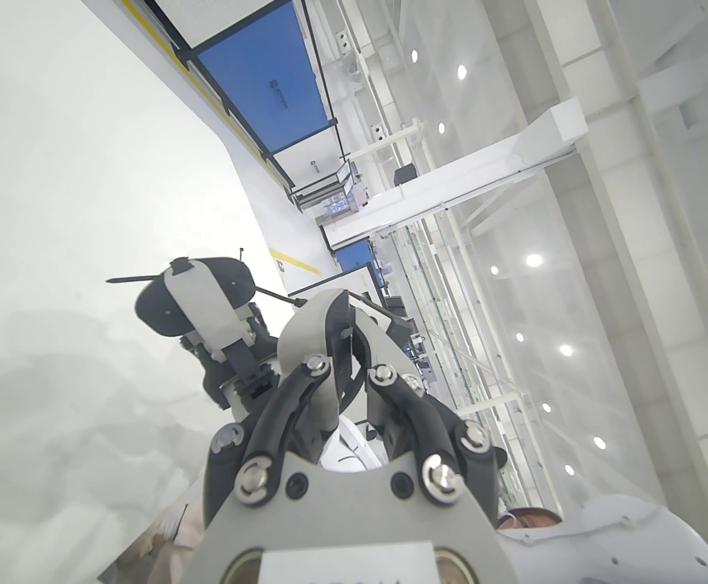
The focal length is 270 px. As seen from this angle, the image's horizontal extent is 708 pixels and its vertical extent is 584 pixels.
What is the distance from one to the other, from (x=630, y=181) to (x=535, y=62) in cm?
157.1

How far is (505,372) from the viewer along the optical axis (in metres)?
4.628

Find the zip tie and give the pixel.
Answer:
[276, 296]

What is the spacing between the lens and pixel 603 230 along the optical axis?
2.547 m

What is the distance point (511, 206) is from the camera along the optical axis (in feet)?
11.520

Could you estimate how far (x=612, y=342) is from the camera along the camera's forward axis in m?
2.786

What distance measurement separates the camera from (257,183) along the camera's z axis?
89.88 inches

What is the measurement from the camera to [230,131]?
2038 mm

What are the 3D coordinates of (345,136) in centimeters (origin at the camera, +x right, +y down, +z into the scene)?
(-9.4, -298.9, 427.4)

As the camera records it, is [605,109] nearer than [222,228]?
No

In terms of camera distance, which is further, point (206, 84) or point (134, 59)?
point (206, 84)

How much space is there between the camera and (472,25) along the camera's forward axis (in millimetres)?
2945

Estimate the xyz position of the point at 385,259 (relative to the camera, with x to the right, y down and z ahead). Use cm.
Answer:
(68.1, -98.8, 489.1)

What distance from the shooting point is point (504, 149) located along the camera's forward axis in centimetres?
289.4

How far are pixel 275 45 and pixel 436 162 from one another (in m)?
3.620

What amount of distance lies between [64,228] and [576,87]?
355.8 centimetres

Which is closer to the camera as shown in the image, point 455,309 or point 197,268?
point 197,268

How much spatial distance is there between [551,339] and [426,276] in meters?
2.191
